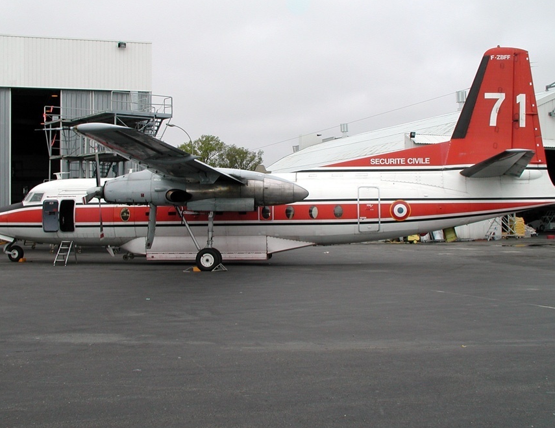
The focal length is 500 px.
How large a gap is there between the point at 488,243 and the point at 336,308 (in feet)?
78.8

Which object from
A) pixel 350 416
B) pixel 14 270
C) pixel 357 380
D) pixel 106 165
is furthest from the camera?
pixel 106 165

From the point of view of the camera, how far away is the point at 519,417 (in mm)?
4185

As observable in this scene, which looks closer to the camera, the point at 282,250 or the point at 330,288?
the point at 330,288

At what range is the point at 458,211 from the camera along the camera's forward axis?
52.6 ft

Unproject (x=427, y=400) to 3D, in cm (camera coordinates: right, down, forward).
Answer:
(135, 169, 457)

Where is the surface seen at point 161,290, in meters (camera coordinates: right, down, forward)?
(-2.61, 1.74, 11.26)

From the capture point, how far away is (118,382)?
5010mm

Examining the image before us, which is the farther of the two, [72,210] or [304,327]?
[72,210]

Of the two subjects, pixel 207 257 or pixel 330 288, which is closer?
pixel 330 288

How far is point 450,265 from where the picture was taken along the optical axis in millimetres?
16994

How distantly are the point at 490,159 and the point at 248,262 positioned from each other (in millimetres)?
8895

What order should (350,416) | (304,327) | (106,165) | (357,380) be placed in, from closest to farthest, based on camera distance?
(350,416) < (357,380) < (304,327) < (106,165)

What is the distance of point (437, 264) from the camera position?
57.2 ft

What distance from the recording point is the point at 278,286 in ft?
38.9

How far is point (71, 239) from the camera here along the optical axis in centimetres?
1737

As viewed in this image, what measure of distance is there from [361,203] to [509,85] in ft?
19.2

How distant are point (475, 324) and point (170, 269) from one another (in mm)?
10551

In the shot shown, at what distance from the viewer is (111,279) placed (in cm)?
1319

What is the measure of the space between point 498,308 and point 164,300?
6291mm

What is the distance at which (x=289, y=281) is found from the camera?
12834 millimetres

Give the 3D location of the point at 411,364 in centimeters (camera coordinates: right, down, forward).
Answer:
(151, 170, 570)

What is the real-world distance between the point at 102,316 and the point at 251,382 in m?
4.27
